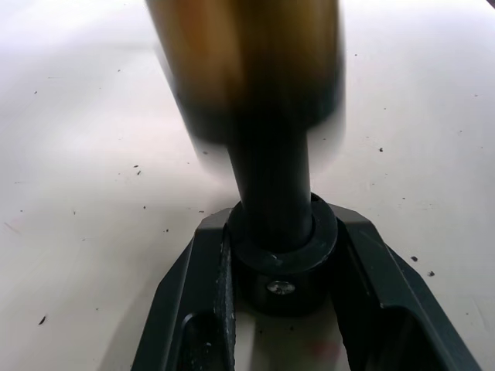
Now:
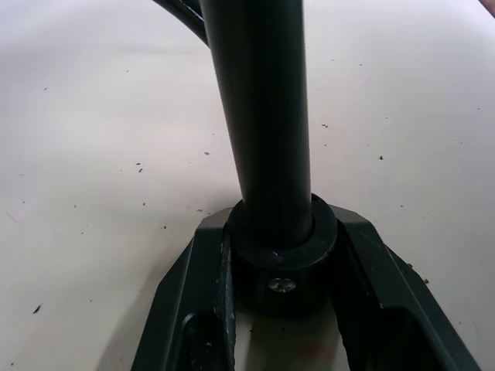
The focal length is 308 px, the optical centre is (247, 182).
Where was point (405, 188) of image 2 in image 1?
[406, 180]
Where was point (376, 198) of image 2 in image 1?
[377, 191]
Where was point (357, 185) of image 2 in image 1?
[358, 179]
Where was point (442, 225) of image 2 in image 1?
[445, 217]
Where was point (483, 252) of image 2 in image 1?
[486, 243]
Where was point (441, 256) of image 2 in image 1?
[444, 248]
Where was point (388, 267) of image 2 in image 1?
on the gripper
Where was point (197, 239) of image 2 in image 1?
on the gripper
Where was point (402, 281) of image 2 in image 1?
on the gripper
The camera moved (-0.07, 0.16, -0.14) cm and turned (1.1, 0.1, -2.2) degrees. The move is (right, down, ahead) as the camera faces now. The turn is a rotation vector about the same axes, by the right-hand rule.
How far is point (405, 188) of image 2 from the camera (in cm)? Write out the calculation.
Same point in image 1: (406, 180)
Lens distortion: small
With the camera's turn undone = (406, 180) rotated by (-1.1, -0.1, 2.2) degrees = (405, 192)
Shift in y = 192 − 188 = 4 px, too small to triangulate
Depth by eye ≈ 11.8 cm
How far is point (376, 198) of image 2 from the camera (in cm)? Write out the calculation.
Same point in image 1: (377, 191)
Lens distortion: small
With the camera's turn undone = (377, 191) rotated by (-1.1, -0.1, 2.2) degrees = (376, 202)
Shift in y = 202 − 198 = 4 px, too small to triangulate
Depth by eye ≈ 11.5 cm
